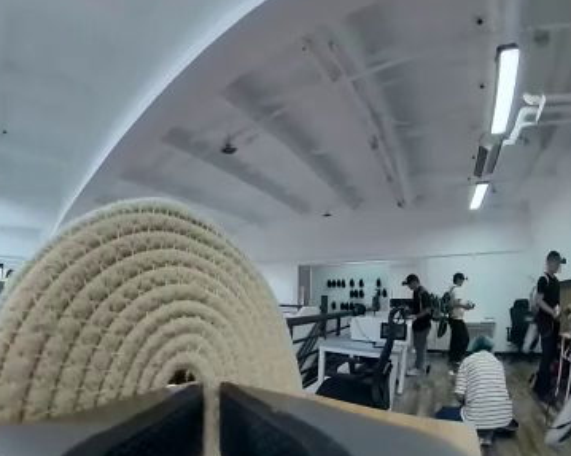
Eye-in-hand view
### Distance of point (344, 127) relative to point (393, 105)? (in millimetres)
826 mm.

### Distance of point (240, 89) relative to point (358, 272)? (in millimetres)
5270 mm.

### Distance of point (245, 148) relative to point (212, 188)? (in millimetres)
1607 mm.

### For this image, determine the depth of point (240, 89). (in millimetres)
2865 mm.

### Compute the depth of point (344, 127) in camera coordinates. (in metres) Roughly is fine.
3.65 m.

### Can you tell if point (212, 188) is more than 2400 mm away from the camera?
Yes.

